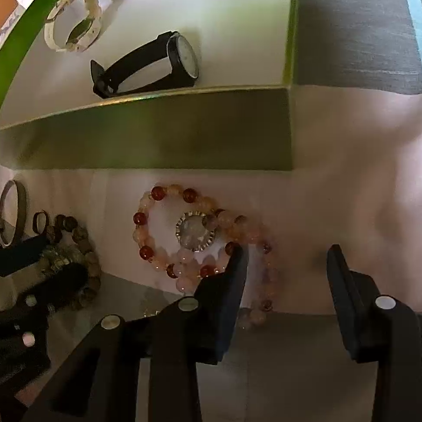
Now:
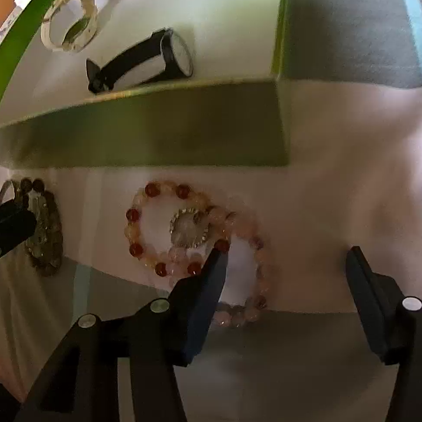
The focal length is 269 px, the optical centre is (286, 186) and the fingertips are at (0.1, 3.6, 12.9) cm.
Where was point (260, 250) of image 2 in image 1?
[268, 254]
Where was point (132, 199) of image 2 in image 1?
[138, 202]
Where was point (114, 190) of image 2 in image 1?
[120, 192]
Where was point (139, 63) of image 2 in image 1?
[144, 66]
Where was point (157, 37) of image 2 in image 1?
[163, 40]
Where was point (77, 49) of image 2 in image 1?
[81, 50]
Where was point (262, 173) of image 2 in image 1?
[268, 177]
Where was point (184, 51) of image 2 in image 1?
[190, 55]
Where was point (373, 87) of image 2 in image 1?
[377, 93]
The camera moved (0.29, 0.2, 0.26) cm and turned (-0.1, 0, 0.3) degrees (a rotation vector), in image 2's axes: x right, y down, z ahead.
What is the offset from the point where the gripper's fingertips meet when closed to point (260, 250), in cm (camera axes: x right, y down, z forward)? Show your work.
In image 1: (268, 254)
Lens distortion: small
With the camera's turn undone = (268, 254) rotated by (0.1, 0, -0.3) degrees = (268, 254)
Disparity in x = 268 - 260 = 8 px, too small to triangulate
Depth by eye: about 12.6 cm
Right of the camera = (x - centre x) * depth / focal length = (260 - 286) * 12.6 / 269 = -1.2 cm
Down from the camera = (y - centre y) * depth / focal length = (250 - 186) * 12.6 / 269 = 3.0 cm
Offset = (right, down, depth) - fingertips = (-1.2, 3.0, 12.6) - (0.1, 3.6, 12.9) = (-1.3, -0.6, -0.3) cm
Between the fingers? yes
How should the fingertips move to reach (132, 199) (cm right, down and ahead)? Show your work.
In image 1: (138, 202)
Lens distortion: too large to triangulate
Depth by eye: about 13.6 cm
Right of the camera: about -8.9 cm
Down from the camera: about 0.8 cm
Offset = (right, down, depth) - fingertips = (-8.9, 0.8, 13.6) - (0.1, 3.6, 12.9) = (-9.0, -2.8, 0.7) cm
Between the fingers? no
